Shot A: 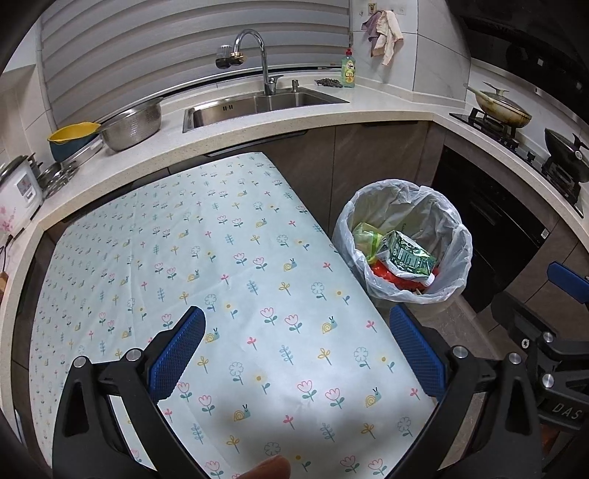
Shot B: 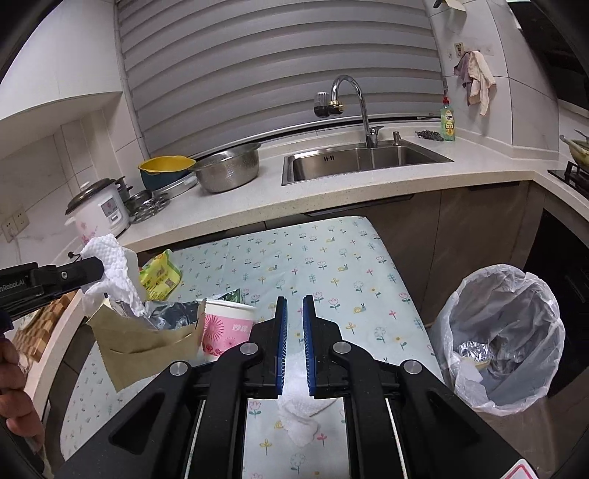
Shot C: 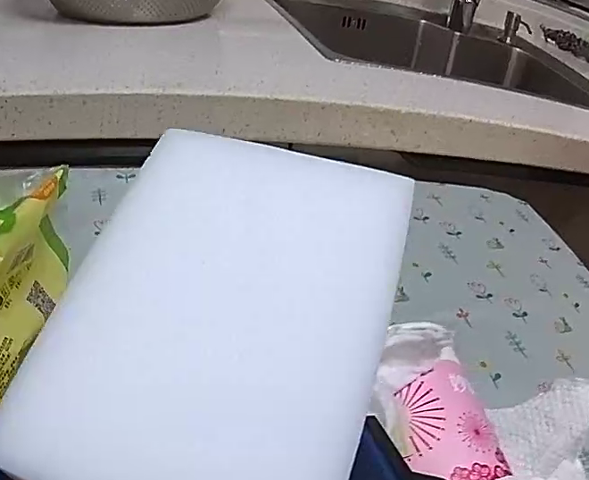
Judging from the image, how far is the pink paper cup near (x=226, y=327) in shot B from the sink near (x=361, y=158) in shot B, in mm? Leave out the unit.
919
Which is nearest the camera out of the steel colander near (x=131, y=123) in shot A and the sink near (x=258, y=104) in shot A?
steel colander
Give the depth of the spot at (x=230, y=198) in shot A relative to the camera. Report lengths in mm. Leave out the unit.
416
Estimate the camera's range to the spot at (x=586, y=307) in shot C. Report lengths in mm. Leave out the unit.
404
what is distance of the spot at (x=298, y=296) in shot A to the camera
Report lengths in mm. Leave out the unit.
270
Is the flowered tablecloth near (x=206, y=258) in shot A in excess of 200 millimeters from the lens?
Yes.
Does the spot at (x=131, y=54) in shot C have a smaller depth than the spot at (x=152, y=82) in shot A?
Yes.
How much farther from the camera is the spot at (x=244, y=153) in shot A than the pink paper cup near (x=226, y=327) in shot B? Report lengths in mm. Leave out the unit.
305
